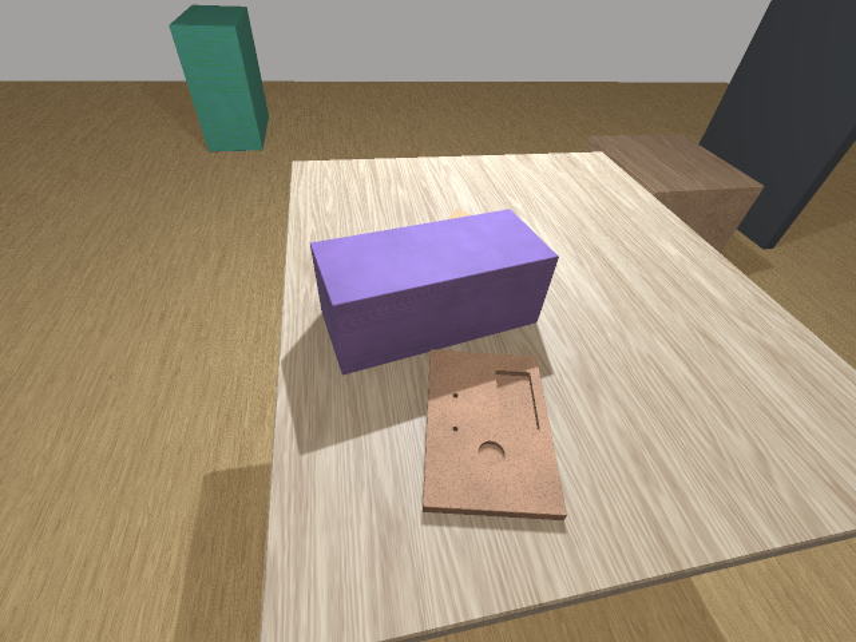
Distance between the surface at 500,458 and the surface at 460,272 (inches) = 7.2
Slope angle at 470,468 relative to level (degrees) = 0
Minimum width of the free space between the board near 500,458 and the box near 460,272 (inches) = 0.2
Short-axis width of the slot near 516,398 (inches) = 1.5
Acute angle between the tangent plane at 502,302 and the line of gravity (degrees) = 0
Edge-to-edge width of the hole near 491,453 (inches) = 1.0
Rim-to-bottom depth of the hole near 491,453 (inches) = 0.2
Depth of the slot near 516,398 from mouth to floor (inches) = 0.3
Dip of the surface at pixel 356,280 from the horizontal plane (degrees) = 0
